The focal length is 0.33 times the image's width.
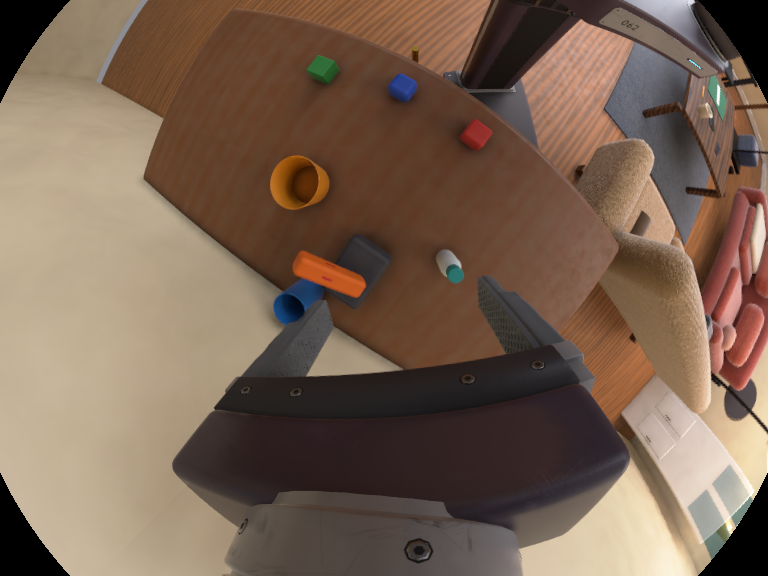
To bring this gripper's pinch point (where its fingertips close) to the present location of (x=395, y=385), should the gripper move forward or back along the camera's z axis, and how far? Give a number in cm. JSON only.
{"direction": "back", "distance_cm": 11.7}

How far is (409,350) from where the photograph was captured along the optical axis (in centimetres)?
60.0

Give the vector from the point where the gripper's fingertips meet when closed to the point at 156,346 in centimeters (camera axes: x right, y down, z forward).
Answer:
(-33.8, 7.2, 7.3)

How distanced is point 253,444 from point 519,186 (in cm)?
56.9

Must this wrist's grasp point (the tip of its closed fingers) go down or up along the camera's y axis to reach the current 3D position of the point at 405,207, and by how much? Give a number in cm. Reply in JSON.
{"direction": "up", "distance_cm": 17.2}

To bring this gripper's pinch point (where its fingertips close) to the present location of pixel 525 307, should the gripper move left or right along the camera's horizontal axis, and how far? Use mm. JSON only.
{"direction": "right", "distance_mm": 57}

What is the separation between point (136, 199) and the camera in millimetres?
432

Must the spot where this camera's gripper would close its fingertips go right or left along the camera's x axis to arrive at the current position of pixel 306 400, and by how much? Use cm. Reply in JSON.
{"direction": "left", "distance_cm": 3.6}

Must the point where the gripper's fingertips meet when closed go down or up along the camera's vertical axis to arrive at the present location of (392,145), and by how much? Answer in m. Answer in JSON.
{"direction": "up", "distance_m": 0.294}

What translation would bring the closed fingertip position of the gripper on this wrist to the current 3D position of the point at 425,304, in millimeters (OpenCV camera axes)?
(78, 25, 373)

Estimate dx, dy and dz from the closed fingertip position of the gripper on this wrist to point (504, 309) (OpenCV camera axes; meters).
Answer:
(0.047, -0.001, -0.066)

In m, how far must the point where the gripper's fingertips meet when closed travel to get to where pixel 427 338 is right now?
0.423

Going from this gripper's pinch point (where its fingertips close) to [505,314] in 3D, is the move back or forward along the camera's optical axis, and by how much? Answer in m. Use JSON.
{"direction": "back", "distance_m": 0.068}

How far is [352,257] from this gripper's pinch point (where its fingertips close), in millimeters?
313

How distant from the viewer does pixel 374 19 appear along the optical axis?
938 mm

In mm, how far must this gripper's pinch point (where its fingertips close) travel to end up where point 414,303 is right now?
379

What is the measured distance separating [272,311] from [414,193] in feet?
1.238

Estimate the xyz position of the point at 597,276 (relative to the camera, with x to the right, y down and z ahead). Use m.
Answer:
(0.539, -0.029, 0.491)

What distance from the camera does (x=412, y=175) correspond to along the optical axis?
0.472 meters

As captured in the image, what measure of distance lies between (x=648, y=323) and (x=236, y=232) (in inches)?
58.40
